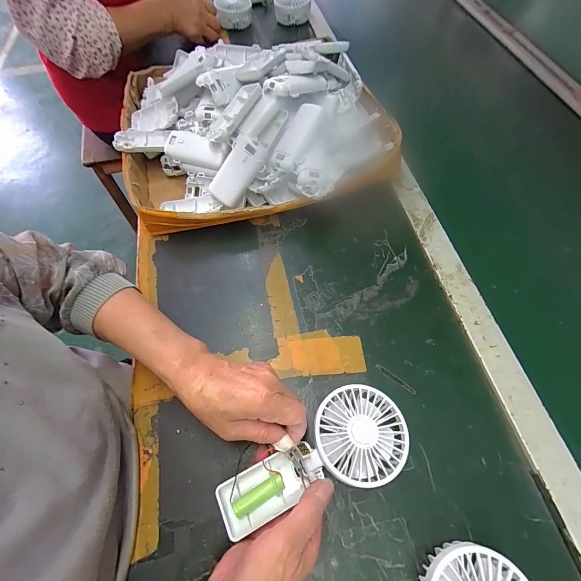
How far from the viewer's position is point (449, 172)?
4.656 ft

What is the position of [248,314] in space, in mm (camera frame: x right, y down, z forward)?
(-54, 31, 400)

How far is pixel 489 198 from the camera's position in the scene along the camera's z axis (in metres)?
1.300

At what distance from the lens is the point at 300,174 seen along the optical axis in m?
0.416

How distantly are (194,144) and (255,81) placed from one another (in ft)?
0.399

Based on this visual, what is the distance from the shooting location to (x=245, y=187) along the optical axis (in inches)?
17.15

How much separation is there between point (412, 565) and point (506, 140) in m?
1.374

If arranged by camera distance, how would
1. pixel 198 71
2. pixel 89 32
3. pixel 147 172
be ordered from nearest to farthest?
pixel 198 71 → pixel 147 172 → pixel 89 32

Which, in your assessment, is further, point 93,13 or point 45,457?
point 93,13

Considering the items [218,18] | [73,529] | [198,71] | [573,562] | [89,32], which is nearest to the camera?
[73,529]

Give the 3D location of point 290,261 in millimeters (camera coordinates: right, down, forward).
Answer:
(0, -41, 441)

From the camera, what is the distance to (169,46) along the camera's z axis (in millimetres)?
675

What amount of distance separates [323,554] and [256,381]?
0.173 m

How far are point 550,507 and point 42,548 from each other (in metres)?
0.420

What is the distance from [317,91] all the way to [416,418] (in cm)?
45.0

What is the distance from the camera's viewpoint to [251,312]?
0.401 m

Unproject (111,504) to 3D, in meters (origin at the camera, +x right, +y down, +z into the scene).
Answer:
(-0.148, 0.176, 0.257)

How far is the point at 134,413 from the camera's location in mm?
343

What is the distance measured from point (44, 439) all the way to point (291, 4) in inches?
36.15

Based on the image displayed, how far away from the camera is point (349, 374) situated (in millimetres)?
365

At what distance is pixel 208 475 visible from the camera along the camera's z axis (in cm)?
31.6

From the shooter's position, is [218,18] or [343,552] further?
[218,18]
